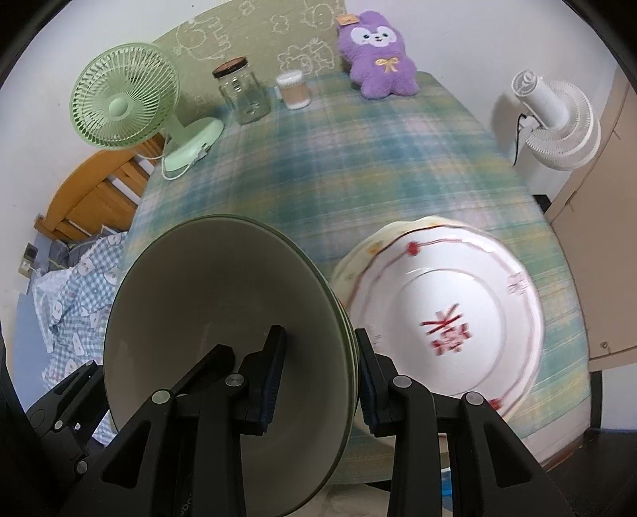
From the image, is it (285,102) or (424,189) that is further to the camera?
(285,102)

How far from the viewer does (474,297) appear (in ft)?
0.630

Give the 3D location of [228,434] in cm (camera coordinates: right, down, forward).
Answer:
(-2.4, 4.4, 5.3)

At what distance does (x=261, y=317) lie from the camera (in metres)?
0.122

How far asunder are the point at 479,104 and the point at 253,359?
846 mm

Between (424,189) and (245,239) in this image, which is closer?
(245,239)

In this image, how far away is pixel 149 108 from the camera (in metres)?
0.268

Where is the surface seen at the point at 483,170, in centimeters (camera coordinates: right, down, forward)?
(24.2, -14.8, 27.2)

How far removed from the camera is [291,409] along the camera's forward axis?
0.109 m

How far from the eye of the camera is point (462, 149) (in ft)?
0.964

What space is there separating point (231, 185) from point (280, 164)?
0.277 feet

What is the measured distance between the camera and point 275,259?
90 millimetres

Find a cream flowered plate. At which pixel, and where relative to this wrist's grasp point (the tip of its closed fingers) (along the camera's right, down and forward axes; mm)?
(358, 255), offset (37, -52, 91)

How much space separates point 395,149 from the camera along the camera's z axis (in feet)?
1.038

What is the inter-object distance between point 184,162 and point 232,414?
0.523m

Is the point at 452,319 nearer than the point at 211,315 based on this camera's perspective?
No

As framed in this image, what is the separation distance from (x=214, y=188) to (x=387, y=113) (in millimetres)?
330

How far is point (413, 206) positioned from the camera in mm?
274
